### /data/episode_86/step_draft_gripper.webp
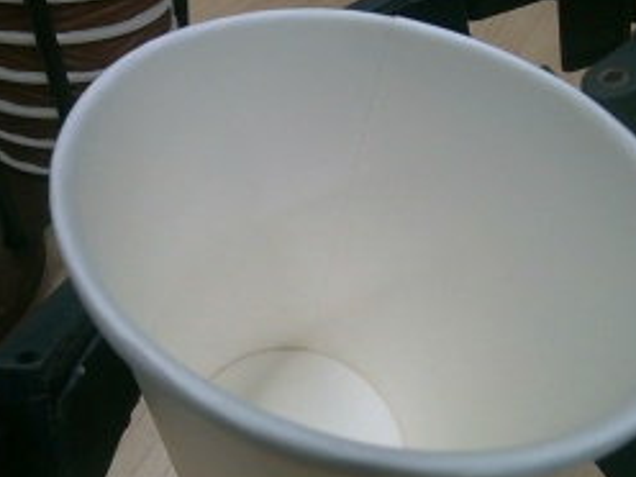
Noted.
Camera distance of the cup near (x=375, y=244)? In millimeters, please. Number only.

105

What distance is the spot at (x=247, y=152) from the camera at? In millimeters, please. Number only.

89

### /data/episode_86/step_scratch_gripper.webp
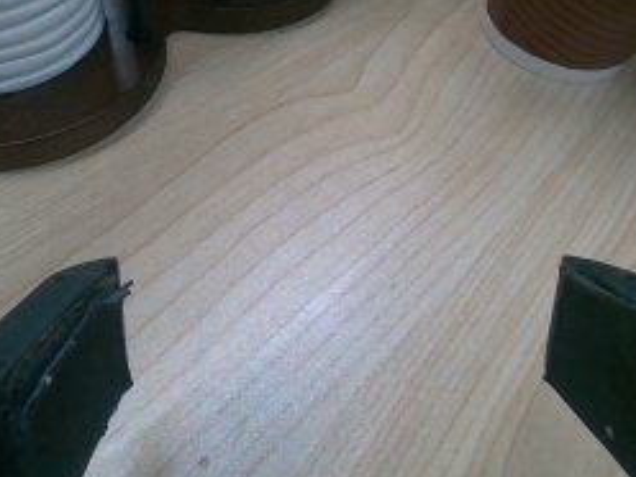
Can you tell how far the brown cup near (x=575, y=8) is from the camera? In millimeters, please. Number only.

206

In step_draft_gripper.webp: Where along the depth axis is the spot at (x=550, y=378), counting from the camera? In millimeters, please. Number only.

76

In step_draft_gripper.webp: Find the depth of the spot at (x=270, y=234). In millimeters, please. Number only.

102

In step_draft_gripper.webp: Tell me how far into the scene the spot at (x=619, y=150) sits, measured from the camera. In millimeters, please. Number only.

73

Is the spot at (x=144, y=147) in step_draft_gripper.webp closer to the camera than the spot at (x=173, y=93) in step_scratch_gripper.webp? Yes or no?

Yes.

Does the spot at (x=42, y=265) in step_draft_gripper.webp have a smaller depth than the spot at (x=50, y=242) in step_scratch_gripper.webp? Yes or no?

No.

